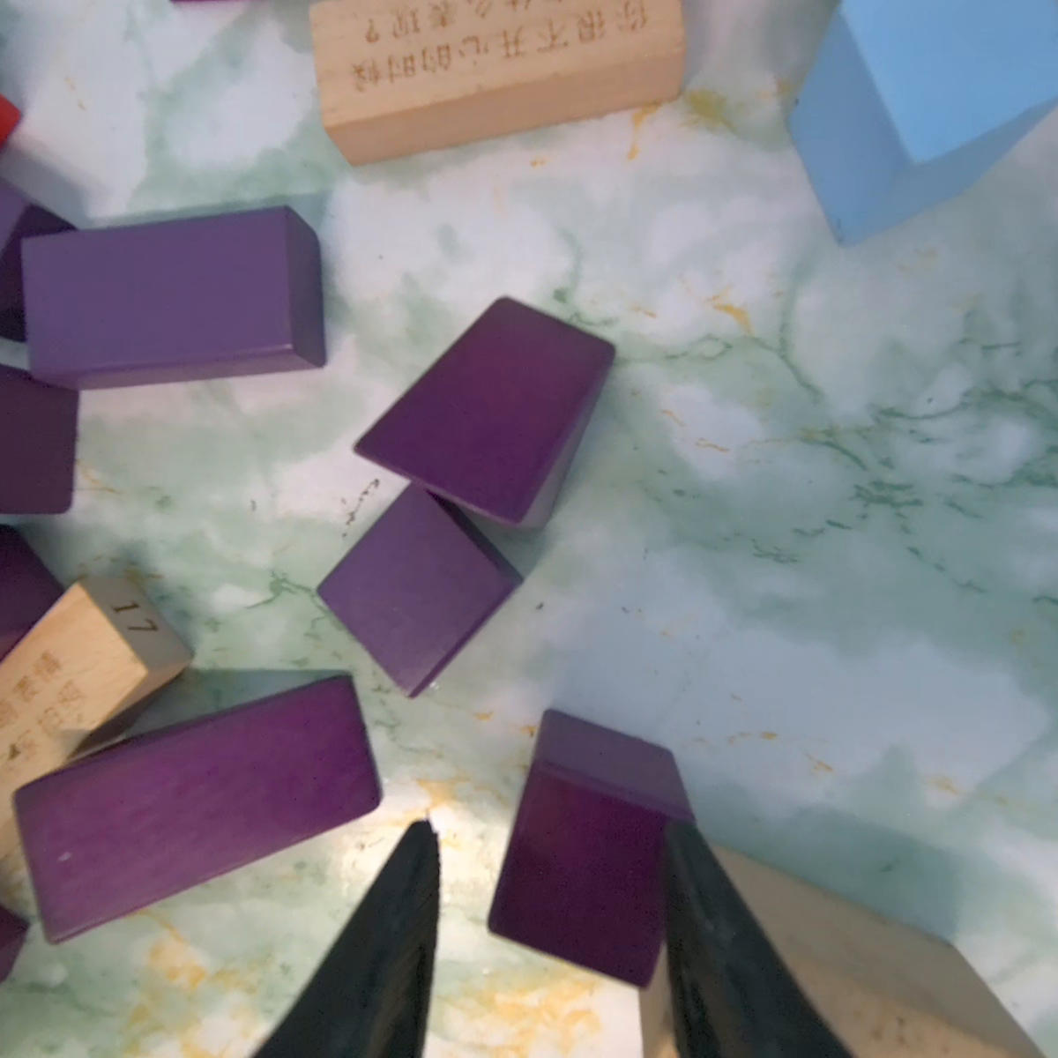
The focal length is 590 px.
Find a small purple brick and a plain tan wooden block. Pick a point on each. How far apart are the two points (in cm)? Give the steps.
Small purple brick: pixel (215, 791), depth ≈ 12.2 cm
Plain tan wooden block: pixel (433, 71), depth ≈ 12.2 cm
Offset across the image ≈ 14.6 cm
Depth offset = 12.2 - 12.2 = 0.0 cm
Straight-line distance = √(offset across the image² + depth offset²) = √(14.6² + 0.0²) = 14.6 cm
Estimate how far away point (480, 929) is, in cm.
13.2
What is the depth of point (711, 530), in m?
0.130
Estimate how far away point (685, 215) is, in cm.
13.2
